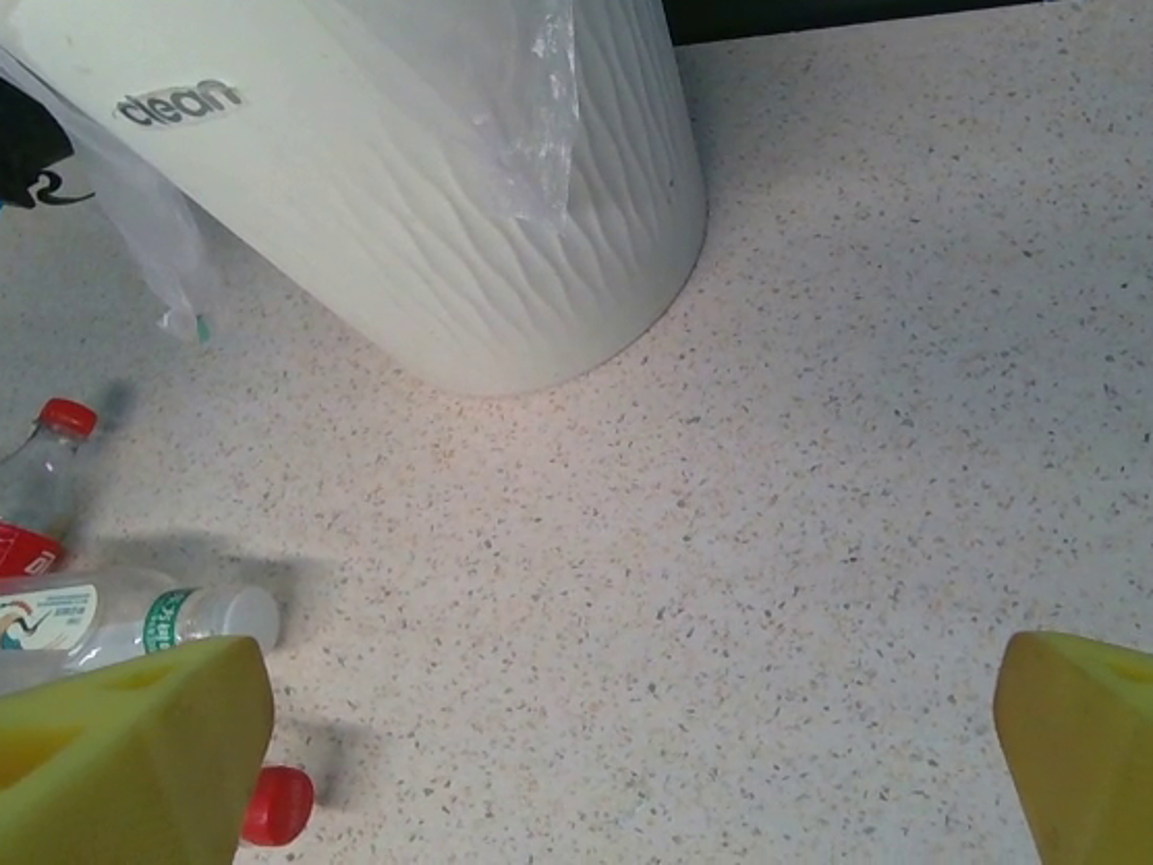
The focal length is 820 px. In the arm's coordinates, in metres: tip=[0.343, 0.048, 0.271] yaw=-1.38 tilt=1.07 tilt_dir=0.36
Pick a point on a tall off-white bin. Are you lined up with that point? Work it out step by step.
Tall off-white bin: at (405, 75)
Going straight down, the gripper lands at: (837, 832)
Offset right in the image: about -0.082 m
Offset up in the image: about 0.193 m
Image right, in the arm's axes = (cos(yaw), sin(yaw)) = (cos(-1.38), sin(-1.38)) = (0.190, -0.982)
Image up, in the arm's axes = (-sin(yaw), cos(yaw)) = (0.982, 0.190)
Move = offset right * image right + offset up * image up = -0.082 * (0.190, -0.982) + 0.193 * (0.982, 0.190) = (0.174, 0.117) m
Target = tip + move = (0.343, 0.048) + (0.174, 0.117) = (0.517, 0.165) m
Distance to move = sqrt(0.174^2 + 0.117^2) = 0.210 m
Lined up (within 0.02 m)? 0.210 >= 0.02, so no
